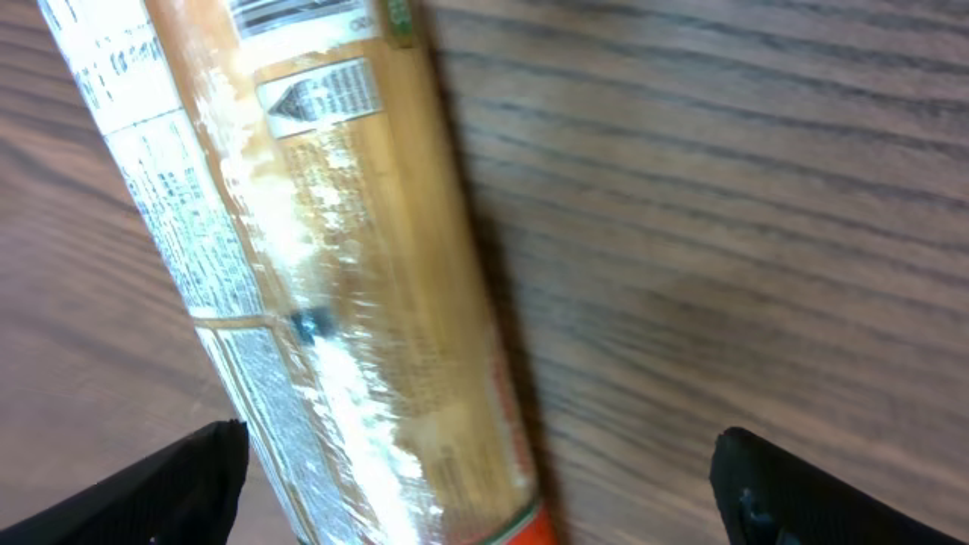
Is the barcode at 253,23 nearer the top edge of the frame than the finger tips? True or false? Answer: True.
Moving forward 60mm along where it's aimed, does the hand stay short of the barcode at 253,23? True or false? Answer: false
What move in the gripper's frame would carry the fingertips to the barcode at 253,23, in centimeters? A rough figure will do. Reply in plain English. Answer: The TCP reaches the barcode at 253,23 after a tool-frame translation of 5cm left, 8cm up and 4cm forward.
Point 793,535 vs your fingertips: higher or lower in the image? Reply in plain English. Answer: In the image, point 793,535 appears lower than the fingertips.
